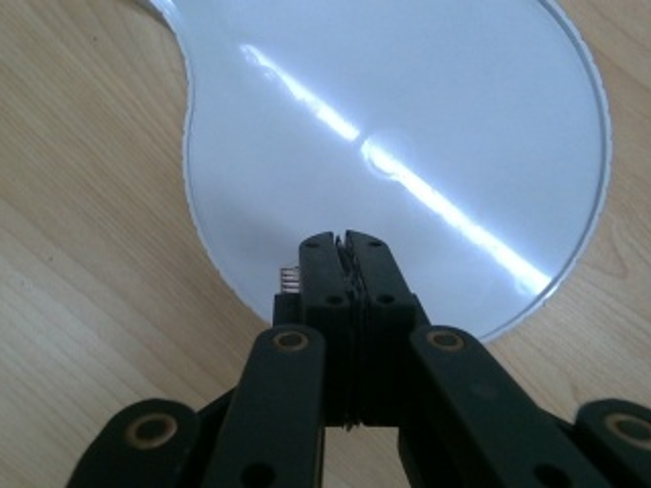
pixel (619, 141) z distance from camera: 0.189 metres.
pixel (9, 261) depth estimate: 0.197 metres.
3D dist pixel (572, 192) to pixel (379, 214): 0.077 metres.
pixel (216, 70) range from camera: 0.182 metres.
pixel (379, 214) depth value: 0.185 metres.
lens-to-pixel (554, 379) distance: 0.195 metres.
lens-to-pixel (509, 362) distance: 0.195 metres.
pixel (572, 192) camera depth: 0.182 metres.
